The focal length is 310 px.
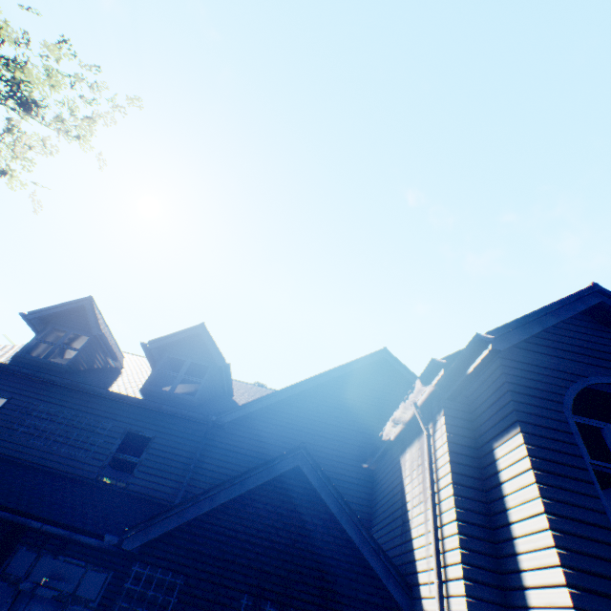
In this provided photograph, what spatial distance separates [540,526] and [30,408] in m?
13.2

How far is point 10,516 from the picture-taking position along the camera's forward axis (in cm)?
677

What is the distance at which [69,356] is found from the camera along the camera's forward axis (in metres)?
13.7

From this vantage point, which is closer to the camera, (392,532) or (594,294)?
(594,294)

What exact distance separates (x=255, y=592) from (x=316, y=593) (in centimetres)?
112

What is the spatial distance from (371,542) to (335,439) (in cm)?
439

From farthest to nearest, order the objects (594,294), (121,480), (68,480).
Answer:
(121,480) > (68,480) > (594,294)

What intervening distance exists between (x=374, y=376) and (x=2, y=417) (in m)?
12.5

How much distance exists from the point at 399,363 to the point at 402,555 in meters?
6.75

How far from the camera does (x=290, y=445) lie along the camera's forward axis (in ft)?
32.4

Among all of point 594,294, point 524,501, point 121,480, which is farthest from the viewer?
point 121,480

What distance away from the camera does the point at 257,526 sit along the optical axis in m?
6.25

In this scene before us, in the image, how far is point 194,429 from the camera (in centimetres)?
990

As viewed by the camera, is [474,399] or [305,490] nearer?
[474,399]

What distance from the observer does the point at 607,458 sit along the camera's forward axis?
21.4ft

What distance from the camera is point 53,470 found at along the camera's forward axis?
8.70 metres

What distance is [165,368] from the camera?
12297 mm

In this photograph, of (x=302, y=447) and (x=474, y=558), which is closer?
(x=474, y=558)

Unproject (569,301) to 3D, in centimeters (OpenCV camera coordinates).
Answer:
(489, -8, 566)

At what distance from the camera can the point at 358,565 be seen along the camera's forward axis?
5.99 metres

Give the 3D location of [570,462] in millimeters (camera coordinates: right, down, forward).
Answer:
(3594, 2131, 4145)

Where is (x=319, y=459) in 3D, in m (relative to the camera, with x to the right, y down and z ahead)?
(0.44, 4.87, 9.66)

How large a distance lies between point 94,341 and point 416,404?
12.2 meters
